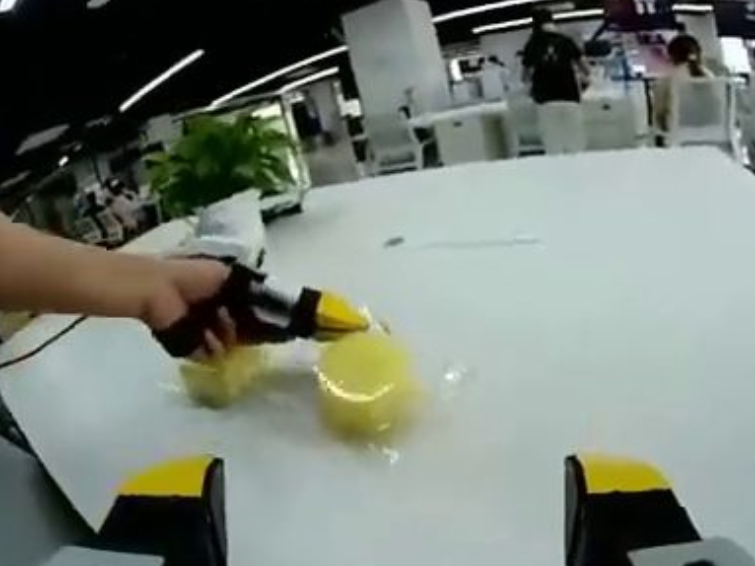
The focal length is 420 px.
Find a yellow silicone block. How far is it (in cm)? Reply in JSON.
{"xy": [371, 393], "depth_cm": 30.7}
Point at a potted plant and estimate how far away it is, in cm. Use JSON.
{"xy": [213, 176], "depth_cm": 83.5}
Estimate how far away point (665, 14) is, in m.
2.20
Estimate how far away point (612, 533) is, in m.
0.07
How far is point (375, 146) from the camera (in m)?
3.62
